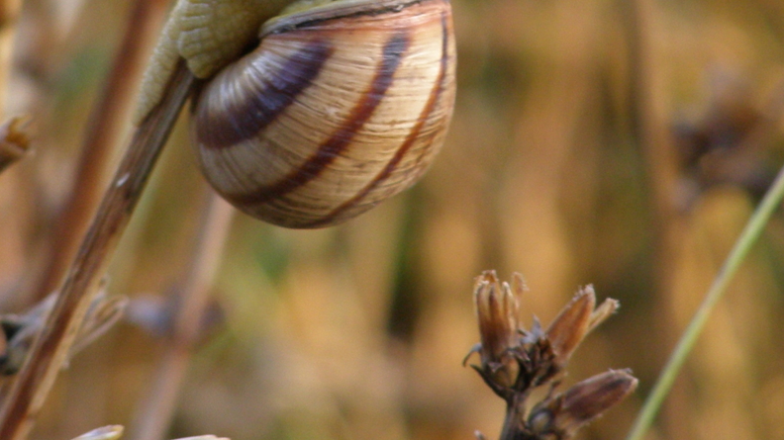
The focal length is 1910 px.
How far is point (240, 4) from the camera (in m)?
0.142
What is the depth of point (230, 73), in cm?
13.8
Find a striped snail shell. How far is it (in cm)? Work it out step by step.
Position in the image: (330, 107)
Opposite edges: (214, 184), (451, 30)
Size in pixels = √((451 − 214)² + (184 − 30)²) = 283 px
Real size ≈ 2.0 cm
Distance = focal length × real size / size in pixels = 1910 × 2.0 / 283 = 13.5 cm
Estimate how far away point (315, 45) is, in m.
0.138
